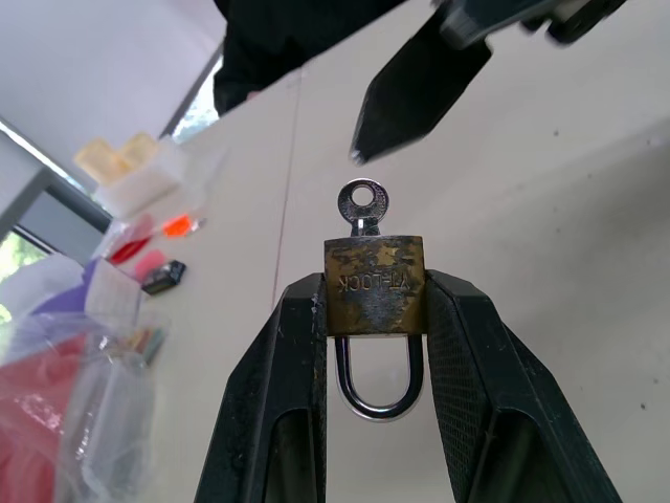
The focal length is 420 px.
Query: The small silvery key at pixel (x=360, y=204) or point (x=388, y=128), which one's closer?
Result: small silvery key at pixel (x=360, y=204)
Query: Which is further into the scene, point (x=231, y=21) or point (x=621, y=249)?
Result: point (x=231, y=21)
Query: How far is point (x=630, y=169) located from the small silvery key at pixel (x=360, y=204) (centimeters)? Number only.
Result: 21.0
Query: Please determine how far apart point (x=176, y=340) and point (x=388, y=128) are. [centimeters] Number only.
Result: 30.0
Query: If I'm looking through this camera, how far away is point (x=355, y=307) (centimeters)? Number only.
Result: 9.5
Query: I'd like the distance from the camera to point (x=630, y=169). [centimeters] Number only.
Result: 23.3
